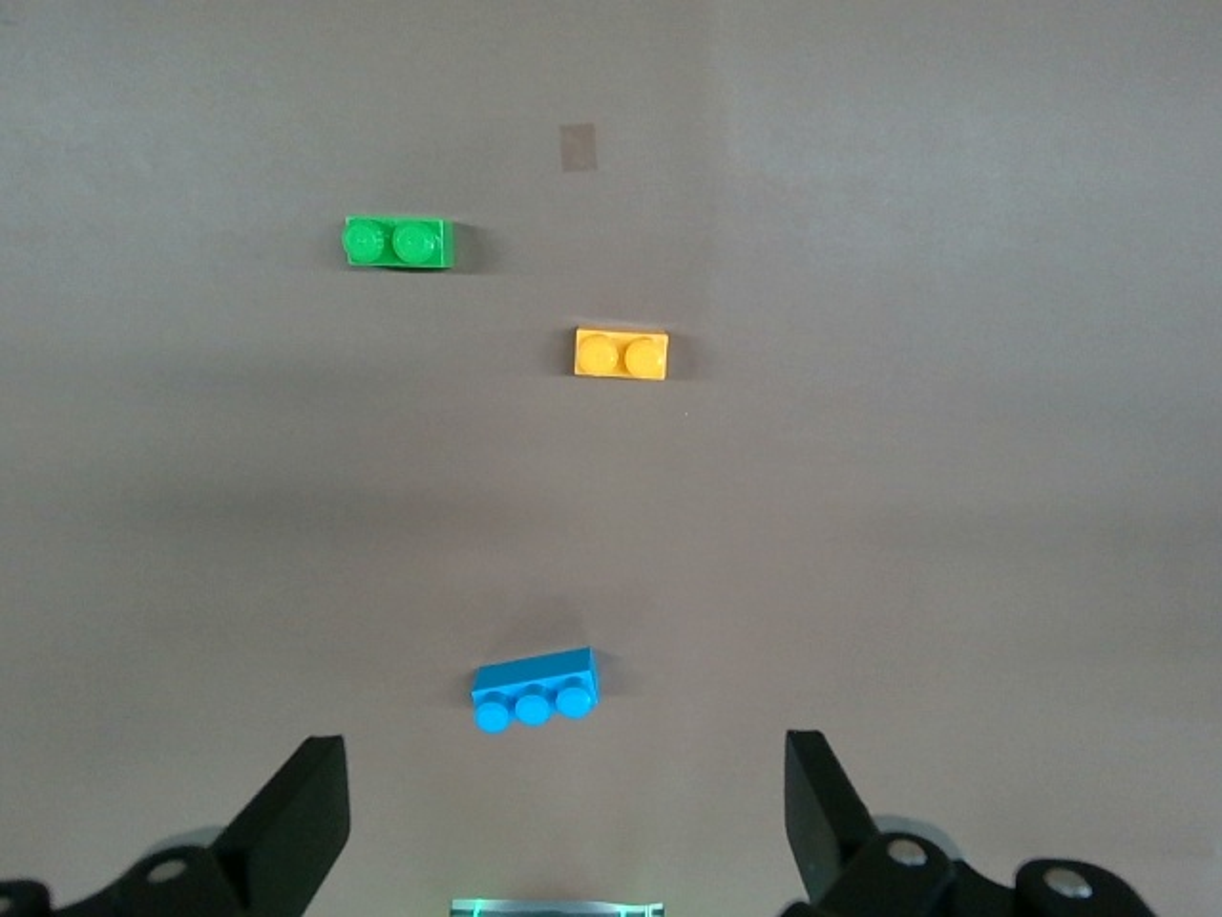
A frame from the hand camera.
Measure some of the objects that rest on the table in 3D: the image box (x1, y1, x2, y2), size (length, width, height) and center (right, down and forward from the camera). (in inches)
1. green toy brick: [342, 214, 454, 269]; [2.6, 1.2, 2.1]; [-5.4, -5.6, 19.4] in
2. yellow toy brick: [575, 327, 668, 380]; [2.4, 1.2, 1.6]; [0.3, -2.9, 20.4] in
3. blue toy brick: [472, 648, 600, 734]; [3.8, 1.4, 1.9]; [-2.3, 7.0, 22.7] in

